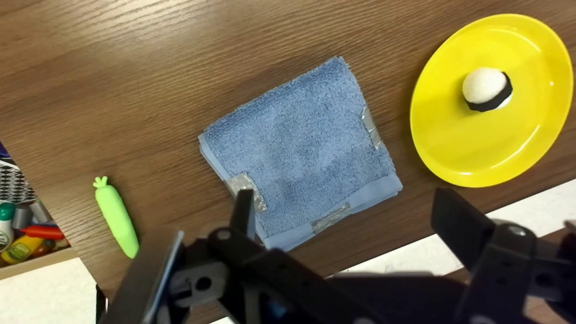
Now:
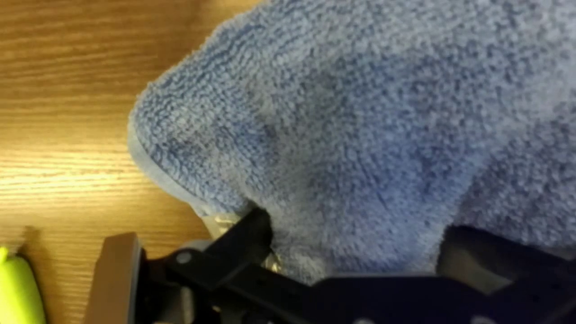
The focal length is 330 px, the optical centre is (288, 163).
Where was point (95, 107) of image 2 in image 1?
[146, 86]
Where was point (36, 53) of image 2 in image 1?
[110, 69]
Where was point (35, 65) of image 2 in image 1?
[111, 75]
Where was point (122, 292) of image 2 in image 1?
on the gripper
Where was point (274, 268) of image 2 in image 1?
on the gripper
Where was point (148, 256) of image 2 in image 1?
on the gripper
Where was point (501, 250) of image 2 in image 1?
on the gripper
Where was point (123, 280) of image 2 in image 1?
on the gripper
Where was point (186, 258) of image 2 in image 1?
on the gripper
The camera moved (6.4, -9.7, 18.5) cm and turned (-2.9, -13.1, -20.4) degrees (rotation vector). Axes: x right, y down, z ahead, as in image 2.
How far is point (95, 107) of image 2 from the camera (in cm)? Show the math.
Match in image 1: (146, 86)
Lens distortion: small
With the camera's turn undone = (146, 86) rotated by (2.9, 13.1, 20.4) degrees = (262, 43)
Disparity in x = 262 − 95 = 167 px
Pixels from centre = 262 − 288 = -26 px
Depth = (focal length × move right − pixels from centre × move ahead) ÷ disparity = (330 × 6.4 − (-26) × 18.5) ÷ 167 = (2112 − (-481)) ÷ 167 = 2593 ÷ 167 = 15.5 cm
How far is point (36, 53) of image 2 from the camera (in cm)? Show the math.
Match in image 1: (110, 69)
Lens distortion: small
With the camera's turn undone = (110, 69) rotated by (2.9, 13.1, 20.4) degrees = (237, 19)
Disparity in x = 237 − 36 = 201 px
Pixels from centre = 237 − 288 = -51 px
Depth = (focal length × move right − pixels from centre × move ahead) ÷ disparity = (330 × 6.4 − (-51) × 18.5) ÷ 201 = (2112 − (-943.5)) ÷ 201 = 3055.5 ÷ 201 = 15.2 cm
